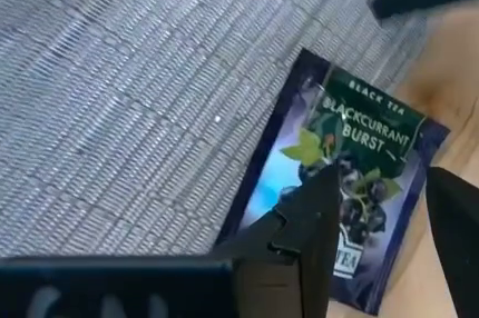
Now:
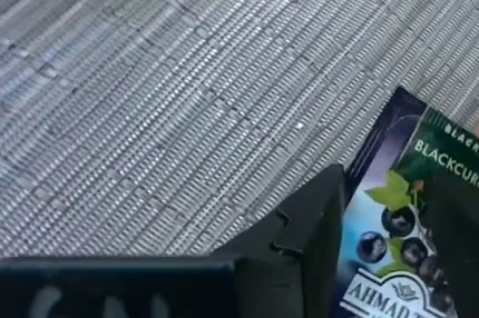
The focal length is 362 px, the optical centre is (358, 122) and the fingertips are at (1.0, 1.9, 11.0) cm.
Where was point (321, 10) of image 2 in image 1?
[227, 10]
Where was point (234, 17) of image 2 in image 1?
[141, 24]
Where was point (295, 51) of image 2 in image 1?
[206, 51]
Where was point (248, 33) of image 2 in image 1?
[158, 38]
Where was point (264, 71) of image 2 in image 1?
[177, 72]
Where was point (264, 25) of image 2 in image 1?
[172, 29]
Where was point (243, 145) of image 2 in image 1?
[164, 142]
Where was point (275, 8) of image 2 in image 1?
[182, 12]
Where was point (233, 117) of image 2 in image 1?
[151, 117]
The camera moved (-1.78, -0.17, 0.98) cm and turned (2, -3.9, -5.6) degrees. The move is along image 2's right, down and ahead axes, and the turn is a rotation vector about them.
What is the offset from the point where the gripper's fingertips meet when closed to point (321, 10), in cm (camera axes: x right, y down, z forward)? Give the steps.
Match in image 1: (227, 10)
Lens distortion: small
With the camera's turn undone = (227, 10) rotated by (-2, 3.9, 5.6) degrees = (266, 15)
Shift in x = 266 - 321 = -55 px
Pixels from centre = 266 - 358 = -92 px
Depth = (focal length · move right - pixels from centre · move ahead) / shift = (362 · (-1.78) - (-92) · 0.98) / (-55) = (-644.36 - (-90.16)) / (-55) = -554.2 / (-55) = 10.1 cm
Right of the camera = (x - centre x) · depth / focal length = (321 - 358) · 10.1 / 362 = -1.0 cm
Down from the camera = (y - centre y) · depth / focal length = (10 - 122) · 10.1 / 362 = -3.1 cm
Offset = (right, down, depth) - fingertips = (-1.0, -3.1, 10.1) - (1.0, 1.9, 11.0) = (-2.0, -5.0, -0.9) cm
Is that point where the fingertips would close? no
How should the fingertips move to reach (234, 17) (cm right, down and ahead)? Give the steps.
Match in image 1: (141, 24)
Lens distortion: small
With the camera's turn undone = (141, 24) rotated by (-2, 3.9, 5.6) degrees = (184, 22)
Shift in x = 184 - 234 = -50 px
Pixels from centre = 184 - 358 = -174 px
Depth = (focal length · move right - pixels from centre · move ahead) / shift = (362 · (-1.78) - (-174) · 0.98) / (-50) = (-644.36 - (-170.52)) / (-50) = -473.84 / (-50) = 9.5 cm
Right of the camera = (x - centre x) · depth / focal length = (234 - 358) · 9.5 / 362 = -3.3 cm
Down from the camera = (y - centre y) · depth / focal length = (17 - 122) · 9.5 / 362 = -2.8 cm
Offset = (right, down, depth) - fingertips = (-3.3, -2.8, 9.5) - (1.0, 1.9, 11.0) = (-4.3, -4.7, -1.5) cm
Is that point where the fingertips would close? no
